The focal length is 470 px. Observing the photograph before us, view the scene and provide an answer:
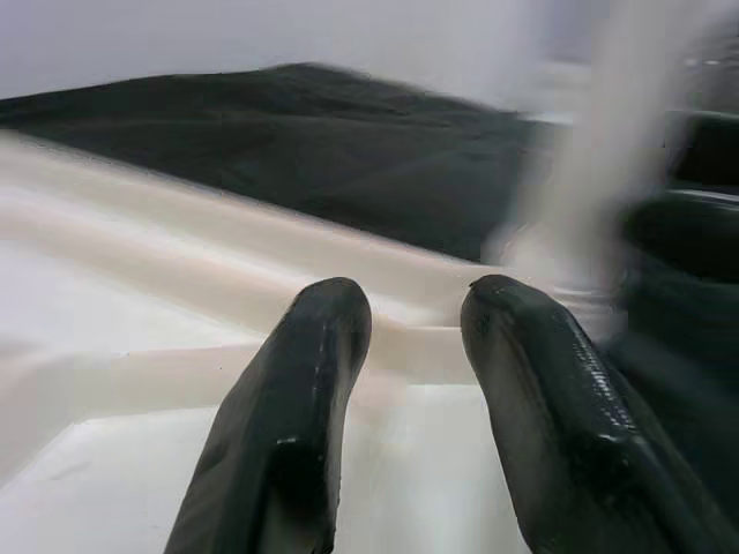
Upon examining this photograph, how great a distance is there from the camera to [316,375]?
63 millimetres

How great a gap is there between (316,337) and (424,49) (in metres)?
0.905

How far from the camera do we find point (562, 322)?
71 millimetres

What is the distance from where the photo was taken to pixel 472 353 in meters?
0.095

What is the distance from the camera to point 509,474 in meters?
0.075

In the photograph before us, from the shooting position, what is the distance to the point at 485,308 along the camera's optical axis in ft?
0.272

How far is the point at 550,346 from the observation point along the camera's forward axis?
0.066 meters

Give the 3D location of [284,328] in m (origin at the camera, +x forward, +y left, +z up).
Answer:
(0.072, 0.014, -0.008)

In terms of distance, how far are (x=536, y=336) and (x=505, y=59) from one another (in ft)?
3.026

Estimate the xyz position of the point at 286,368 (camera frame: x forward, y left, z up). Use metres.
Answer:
(0.064, 0.012, -0.013)

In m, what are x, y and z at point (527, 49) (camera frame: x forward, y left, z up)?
(0.857, -0.280, 0.414)

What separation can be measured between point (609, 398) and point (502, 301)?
2.4 centimetres

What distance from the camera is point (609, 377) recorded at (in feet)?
0.203

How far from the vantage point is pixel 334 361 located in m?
0.067

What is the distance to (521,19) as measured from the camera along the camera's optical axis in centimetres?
83.8
